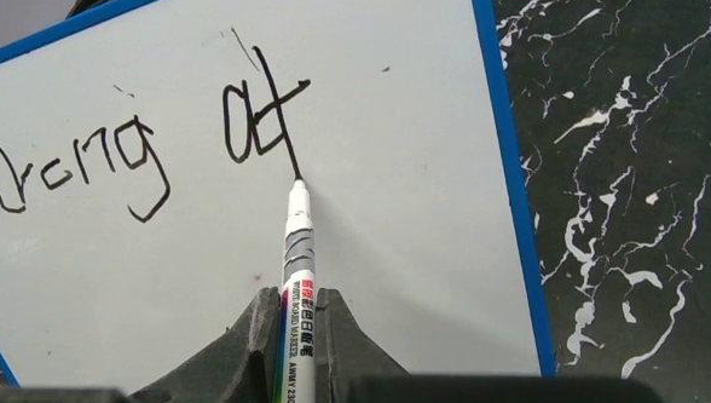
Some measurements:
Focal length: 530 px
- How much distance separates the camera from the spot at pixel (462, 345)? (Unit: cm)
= 21
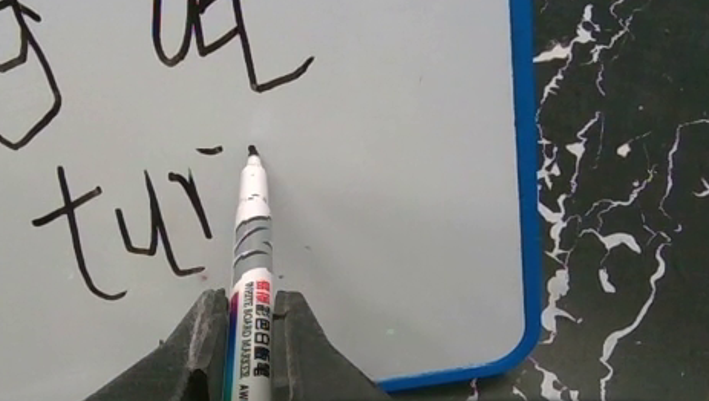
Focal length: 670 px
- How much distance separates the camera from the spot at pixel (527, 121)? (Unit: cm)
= 21
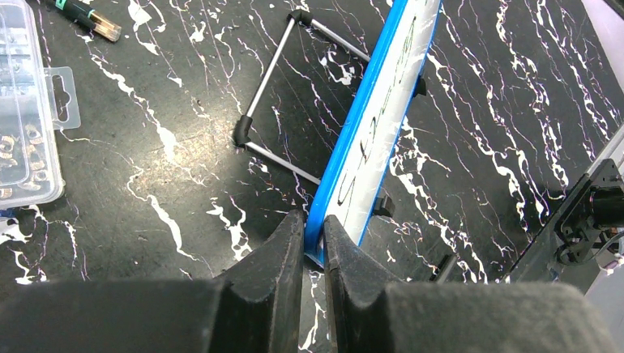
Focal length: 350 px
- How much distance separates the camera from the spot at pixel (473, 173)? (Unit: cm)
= 44
